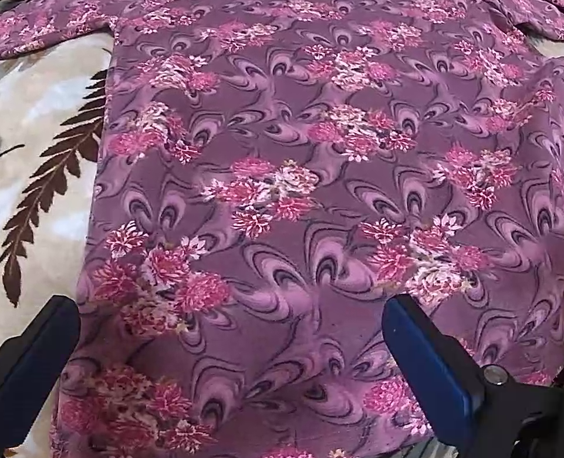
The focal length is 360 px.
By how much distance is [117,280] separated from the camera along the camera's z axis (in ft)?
0.55

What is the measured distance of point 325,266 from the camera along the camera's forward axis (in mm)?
175

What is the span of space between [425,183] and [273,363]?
0.438 feet

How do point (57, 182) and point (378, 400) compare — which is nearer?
point (378, 400)

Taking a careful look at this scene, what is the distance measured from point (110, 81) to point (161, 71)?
4.5 centimetres

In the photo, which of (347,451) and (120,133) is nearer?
(347,451)

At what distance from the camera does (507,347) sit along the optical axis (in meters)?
0.15

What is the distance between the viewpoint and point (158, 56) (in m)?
0.26

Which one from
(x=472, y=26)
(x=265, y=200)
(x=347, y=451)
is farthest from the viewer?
(x=472, y=26)

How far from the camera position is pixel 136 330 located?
15.5 centimetres

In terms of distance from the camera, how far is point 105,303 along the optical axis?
0.524ft

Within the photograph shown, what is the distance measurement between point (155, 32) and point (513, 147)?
0.32 metres

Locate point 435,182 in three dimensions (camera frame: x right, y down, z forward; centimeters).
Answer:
(9.4, -2.6, 20.4)

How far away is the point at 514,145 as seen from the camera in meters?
0.22

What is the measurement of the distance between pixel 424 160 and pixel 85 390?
22.9 centimetres

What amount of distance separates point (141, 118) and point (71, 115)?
0.07 meters

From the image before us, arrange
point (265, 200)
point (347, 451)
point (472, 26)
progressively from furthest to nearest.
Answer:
point (472, 26) → point (265, 200) → point (347, 451)

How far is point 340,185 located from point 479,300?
10.0cm

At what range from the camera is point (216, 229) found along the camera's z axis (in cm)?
18.4

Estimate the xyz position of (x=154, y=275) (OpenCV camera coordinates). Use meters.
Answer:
(-0.062, 0.024, 0.170)

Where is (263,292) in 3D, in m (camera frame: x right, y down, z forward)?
(-0.008, 0.029, 0.167)

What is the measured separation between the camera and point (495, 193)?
19.8 centimetres
